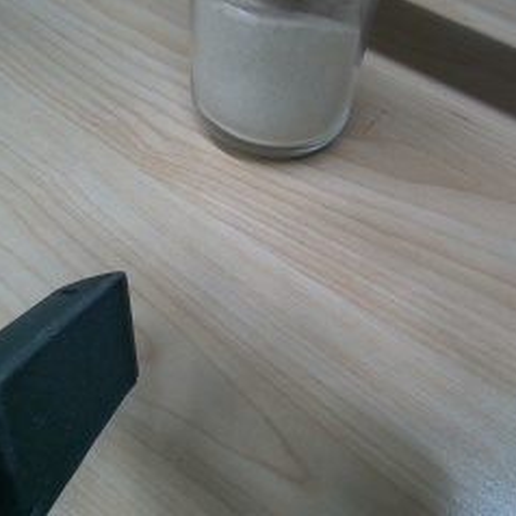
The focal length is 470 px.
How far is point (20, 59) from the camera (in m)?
0.214
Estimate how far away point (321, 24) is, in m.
0.155
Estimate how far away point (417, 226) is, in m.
0.187
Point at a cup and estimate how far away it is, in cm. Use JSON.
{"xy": [278, 70], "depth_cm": 16.5}
